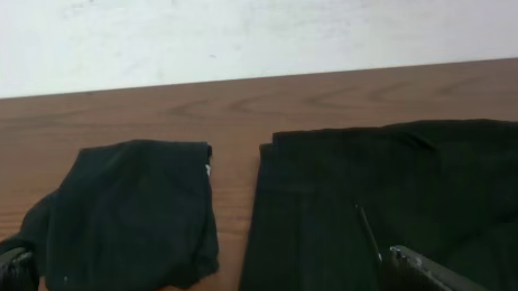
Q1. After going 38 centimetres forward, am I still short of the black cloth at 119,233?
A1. No.

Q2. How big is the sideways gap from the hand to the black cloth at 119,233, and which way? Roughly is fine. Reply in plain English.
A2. Lining my fingers up with the black cloth at 119,233 takes a sideways move of 7 centimetres to the left.

